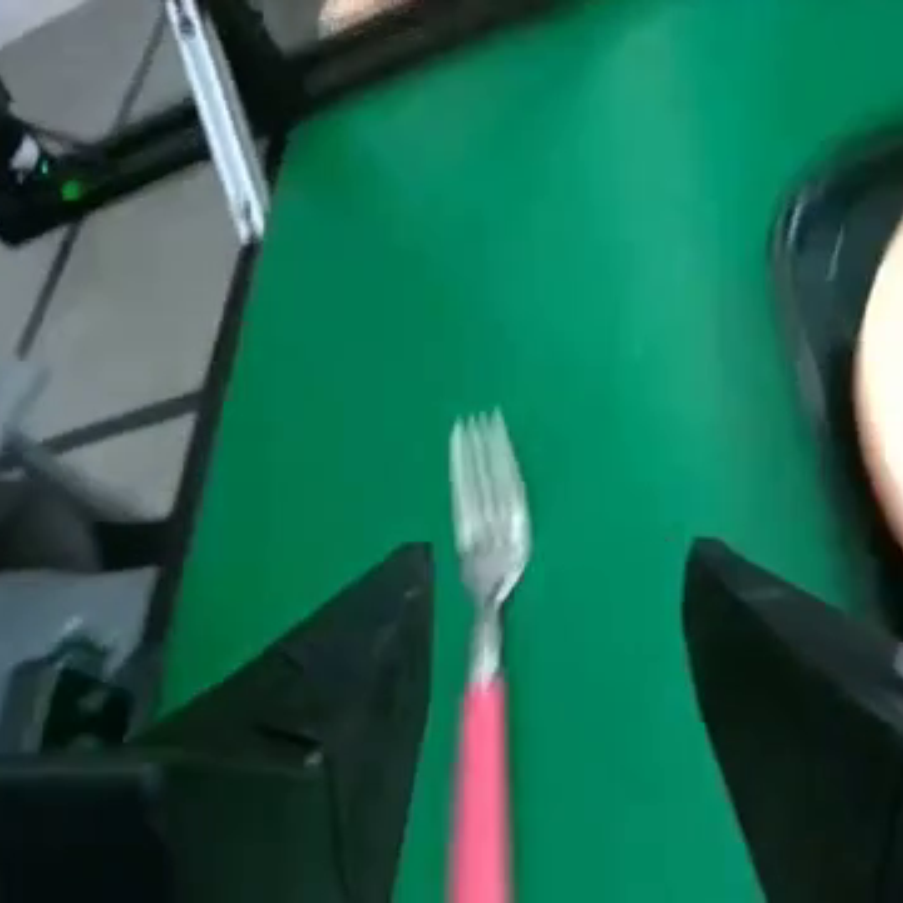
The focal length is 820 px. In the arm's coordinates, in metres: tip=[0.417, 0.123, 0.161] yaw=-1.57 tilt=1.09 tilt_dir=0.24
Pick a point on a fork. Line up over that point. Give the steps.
Fork: at (485, 472)
Going straight down, the gripper lands at: (785, 849)
Error right in the image ≈ -0.087 m
Error up in the image ≈ 0.149 m
Image right, in the arm's axes = (cos(yaw), sin(yaw)) = (cos(-1.57), sin(-1.57)) = (0.001, -1.000)
Image up, in the arm's axes = (-sin(yaw), cos(yaw)) = (1.000, 0.001)
Move = error right × image right + error up × image up = -0.087 × (0.001, -1.000) + 0.149 × (1.000, 0.001) = (0.149, 0.087) m
Target = tip + move = (0.417, 0.123) + (0.149, 0.087) = (0.566, 0.210) m
Length of the move = √(0.149² + 0.087²) = 0.173 m
Lined up to begin with (within 0.02 m)? 0.173 ≥ 0.02, so no
